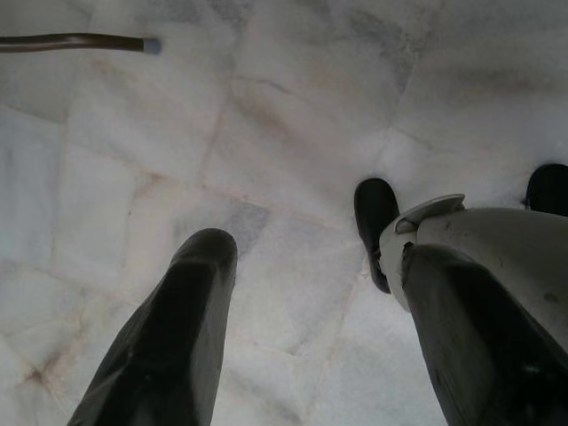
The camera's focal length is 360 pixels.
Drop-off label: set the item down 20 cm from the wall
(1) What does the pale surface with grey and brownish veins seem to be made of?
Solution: Marble or similar stone
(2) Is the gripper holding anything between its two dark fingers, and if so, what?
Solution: No, the fingers are spread apart and are not holding anything.
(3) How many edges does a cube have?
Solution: 12 edges
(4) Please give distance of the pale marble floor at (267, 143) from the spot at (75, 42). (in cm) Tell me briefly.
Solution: Roughly 32.7 centimetres in a straight line.
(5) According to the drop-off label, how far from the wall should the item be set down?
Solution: 20 cm
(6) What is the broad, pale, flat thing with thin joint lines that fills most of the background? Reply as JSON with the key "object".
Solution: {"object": "floor"}
